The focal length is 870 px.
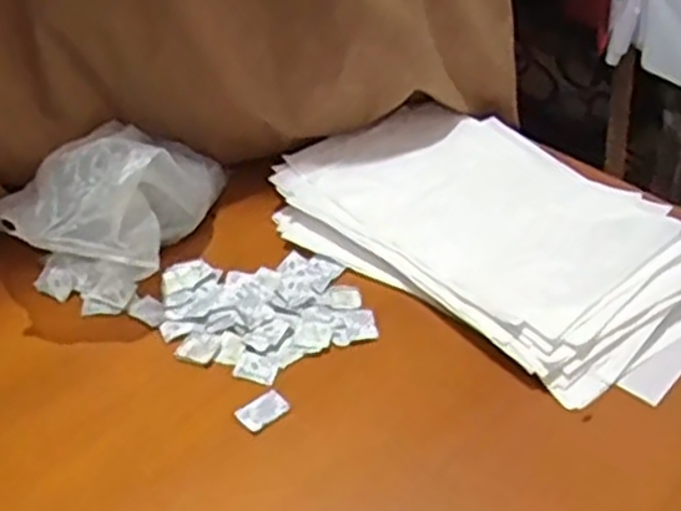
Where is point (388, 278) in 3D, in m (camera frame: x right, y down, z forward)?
(0.049, 0.023, 0.875)

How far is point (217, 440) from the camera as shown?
0.735 m

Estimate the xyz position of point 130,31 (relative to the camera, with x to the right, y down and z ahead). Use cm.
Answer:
(-20.4, -21.8, 83.7)

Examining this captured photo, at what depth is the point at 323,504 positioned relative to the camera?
2.271ft

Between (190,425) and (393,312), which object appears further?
(393,312)

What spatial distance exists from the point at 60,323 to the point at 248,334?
19.7 centimetres

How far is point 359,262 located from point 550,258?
0.192 m

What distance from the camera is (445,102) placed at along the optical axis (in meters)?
1.021

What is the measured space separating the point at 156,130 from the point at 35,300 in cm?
22.4

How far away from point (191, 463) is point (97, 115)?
16.01 inches

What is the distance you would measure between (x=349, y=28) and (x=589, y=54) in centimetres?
119.3

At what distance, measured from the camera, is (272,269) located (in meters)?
0.900

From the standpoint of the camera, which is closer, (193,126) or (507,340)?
(507,340)

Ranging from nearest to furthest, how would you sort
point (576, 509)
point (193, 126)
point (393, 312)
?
point (576, 509) → point (393, 312) → point (193, 126)

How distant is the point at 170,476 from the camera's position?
70.3 centimetres

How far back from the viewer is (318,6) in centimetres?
87.0

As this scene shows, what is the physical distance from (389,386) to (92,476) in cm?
25.8

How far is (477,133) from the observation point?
102.6 cm

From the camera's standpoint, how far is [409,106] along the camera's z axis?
1015 mm

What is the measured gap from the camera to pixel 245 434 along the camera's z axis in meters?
0.741

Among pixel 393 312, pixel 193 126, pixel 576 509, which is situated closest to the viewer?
pixel 576 509

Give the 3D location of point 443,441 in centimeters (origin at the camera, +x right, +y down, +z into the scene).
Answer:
(8.5, 15.3, 71.8)

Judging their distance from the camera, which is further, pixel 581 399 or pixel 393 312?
pixel 393 312
